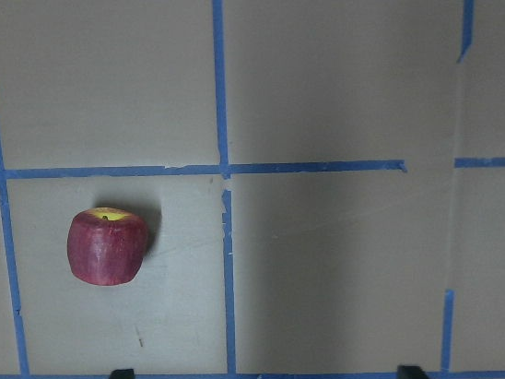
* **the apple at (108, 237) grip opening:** 72 mm.
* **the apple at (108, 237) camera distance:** 394 mm.
